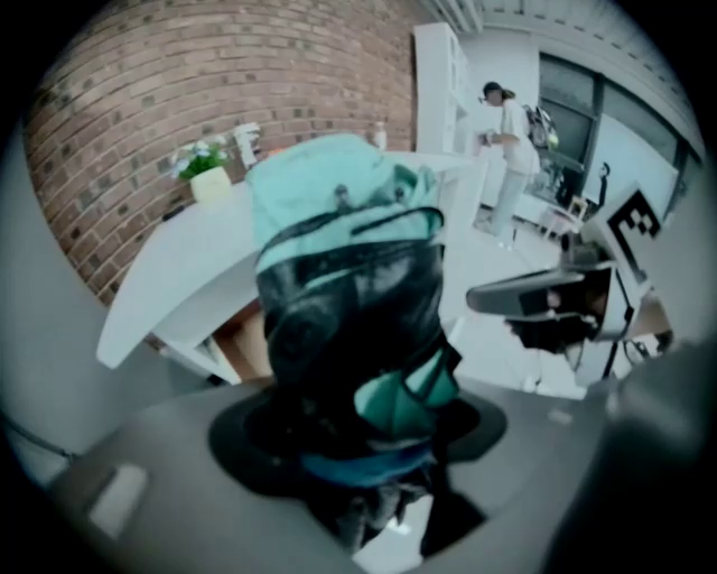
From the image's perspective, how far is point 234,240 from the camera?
0.121 m

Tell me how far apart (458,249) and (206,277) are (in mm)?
1642

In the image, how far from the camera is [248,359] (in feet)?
0.862

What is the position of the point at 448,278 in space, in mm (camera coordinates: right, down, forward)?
(641, -67, 1131)

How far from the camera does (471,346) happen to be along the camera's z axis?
0.786 meters

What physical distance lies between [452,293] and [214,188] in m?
1.291

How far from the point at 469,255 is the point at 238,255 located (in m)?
1.613

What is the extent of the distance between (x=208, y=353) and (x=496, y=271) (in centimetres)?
165.9

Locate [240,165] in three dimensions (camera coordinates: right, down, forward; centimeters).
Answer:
(-40.2, -41.5, 42.5)

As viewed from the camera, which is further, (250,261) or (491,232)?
(491,232)

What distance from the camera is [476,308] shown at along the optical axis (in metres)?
0.143

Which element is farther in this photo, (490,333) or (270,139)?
(490,333)

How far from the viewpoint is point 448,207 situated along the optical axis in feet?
2.758

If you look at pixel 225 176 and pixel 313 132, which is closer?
pixel 225 176

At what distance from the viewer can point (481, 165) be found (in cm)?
102.0

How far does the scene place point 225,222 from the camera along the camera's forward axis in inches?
6.23

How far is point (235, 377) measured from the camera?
0.171m

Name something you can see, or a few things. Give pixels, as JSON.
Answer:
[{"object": "umbrella", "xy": [347, 269]}]
